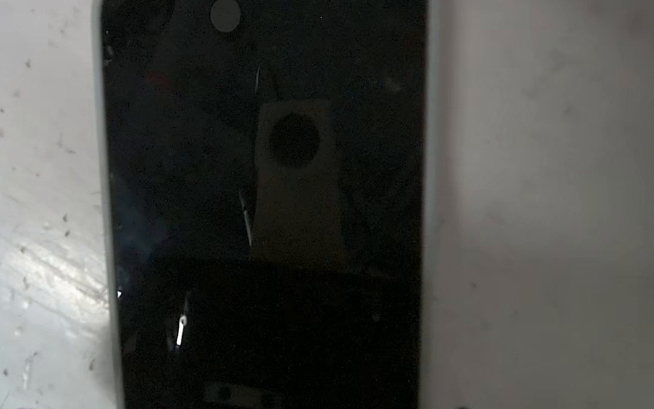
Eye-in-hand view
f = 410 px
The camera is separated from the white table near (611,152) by 10.7 centimetres.
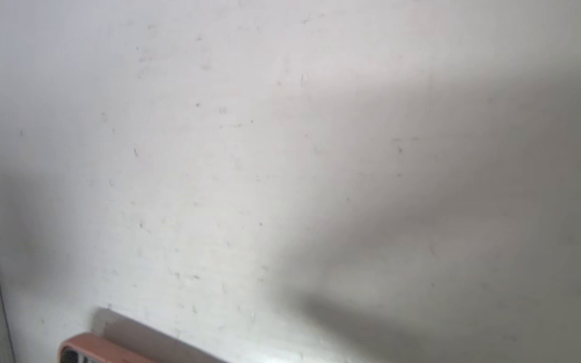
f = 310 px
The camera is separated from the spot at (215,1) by 13.8 centimetres.
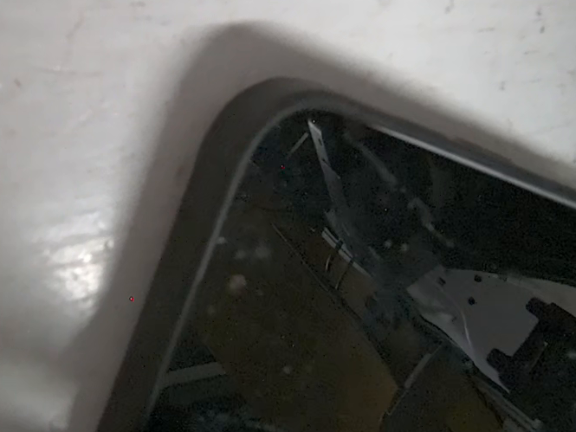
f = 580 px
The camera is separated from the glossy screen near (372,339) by 11.6 centimetres.
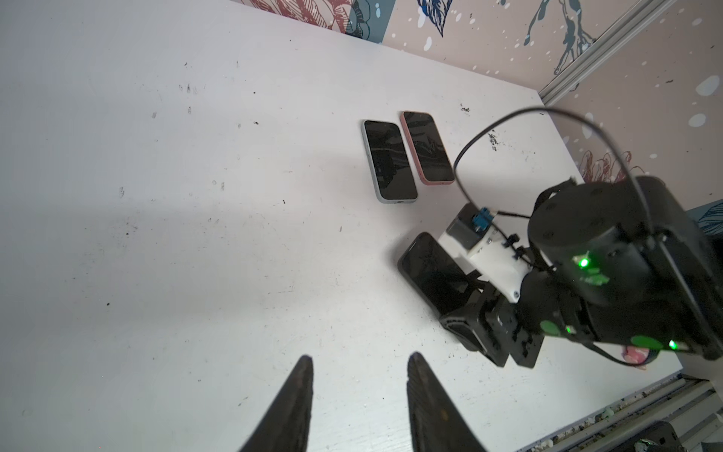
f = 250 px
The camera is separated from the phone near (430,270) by 34.7 centimetres.
